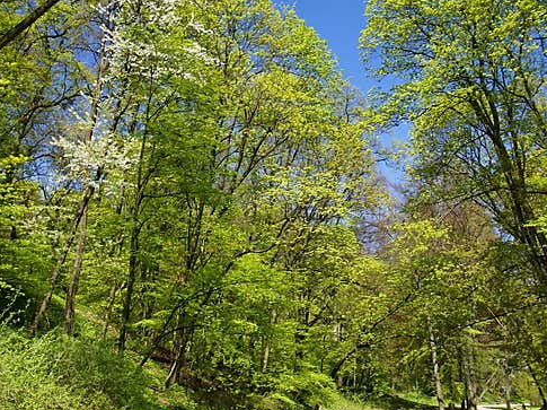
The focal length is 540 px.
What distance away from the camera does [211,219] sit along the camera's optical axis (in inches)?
575

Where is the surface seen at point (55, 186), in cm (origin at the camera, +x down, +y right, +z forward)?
(-55, -674, 1625)

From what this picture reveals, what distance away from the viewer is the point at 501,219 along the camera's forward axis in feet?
58.7

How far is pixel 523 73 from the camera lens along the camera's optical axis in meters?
16.5

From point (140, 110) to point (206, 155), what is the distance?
8.12ft

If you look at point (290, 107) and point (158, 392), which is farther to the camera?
point (290, 107)

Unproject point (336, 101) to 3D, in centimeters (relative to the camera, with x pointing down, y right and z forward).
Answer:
(-456, 274, 2419)

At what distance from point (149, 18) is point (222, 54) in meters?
3.98

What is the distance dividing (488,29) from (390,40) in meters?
2.91

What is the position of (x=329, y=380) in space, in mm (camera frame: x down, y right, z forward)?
(5385, 1706, 16446)

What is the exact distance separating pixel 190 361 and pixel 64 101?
34.9 ft

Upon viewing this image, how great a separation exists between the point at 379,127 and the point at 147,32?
829cm

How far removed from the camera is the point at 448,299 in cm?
2228

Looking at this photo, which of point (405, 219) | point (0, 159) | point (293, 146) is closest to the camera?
point (0, 159)

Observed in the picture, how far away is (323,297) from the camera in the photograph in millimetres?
26674

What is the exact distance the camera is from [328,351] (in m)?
22.9

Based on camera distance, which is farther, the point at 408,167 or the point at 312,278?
the point at 312,278

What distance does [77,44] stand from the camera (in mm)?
17799

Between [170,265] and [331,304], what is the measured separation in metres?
13.6

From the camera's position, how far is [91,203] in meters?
15.6

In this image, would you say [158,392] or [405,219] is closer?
[158,392]

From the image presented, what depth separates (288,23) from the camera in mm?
19056

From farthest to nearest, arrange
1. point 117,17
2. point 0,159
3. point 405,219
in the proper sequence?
point 405,219
point 117,17
point 0,159
